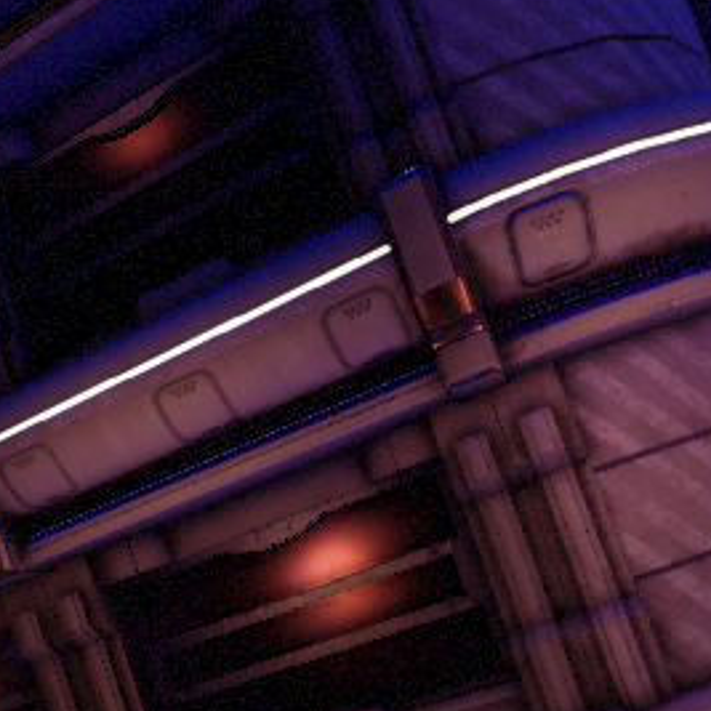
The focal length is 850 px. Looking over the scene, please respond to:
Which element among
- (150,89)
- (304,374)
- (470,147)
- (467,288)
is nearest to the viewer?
(467,288)

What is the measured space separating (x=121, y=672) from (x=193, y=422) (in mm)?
2900

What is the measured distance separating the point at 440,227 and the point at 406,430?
1.86 metres

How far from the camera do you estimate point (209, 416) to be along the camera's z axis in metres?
7.72

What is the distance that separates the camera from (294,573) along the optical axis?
8.35 m

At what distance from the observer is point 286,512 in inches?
328

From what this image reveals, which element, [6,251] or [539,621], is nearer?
[539,621]

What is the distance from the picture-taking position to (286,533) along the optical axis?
8.33m

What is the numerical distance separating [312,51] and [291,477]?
158 inches

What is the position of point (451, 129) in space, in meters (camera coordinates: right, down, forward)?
(0.81, -1.86, 8.21)

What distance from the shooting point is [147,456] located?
312 inches

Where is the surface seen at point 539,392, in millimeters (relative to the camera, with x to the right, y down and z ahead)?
(1565, 383, 7538)

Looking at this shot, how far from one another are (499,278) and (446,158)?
1.40 meters

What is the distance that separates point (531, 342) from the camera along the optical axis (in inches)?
284

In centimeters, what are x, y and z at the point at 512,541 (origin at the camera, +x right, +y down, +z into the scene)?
(138, 166, 739)

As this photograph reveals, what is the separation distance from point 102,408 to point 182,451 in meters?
0.82

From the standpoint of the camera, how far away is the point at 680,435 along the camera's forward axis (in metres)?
7.60

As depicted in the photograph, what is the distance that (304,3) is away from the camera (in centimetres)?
876

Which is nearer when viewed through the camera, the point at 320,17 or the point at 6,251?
the point at 320,17

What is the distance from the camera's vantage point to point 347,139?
855 cm

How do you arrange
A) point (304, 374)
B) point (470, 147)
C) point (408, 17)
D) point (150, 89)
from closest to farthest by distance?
point (304, 374) < point (470, 147) < point (408, 17) < point (150, 89)

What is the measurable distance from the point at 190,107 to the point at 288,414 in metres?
3.70

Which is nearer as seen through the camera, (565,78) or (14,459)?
(14,459)
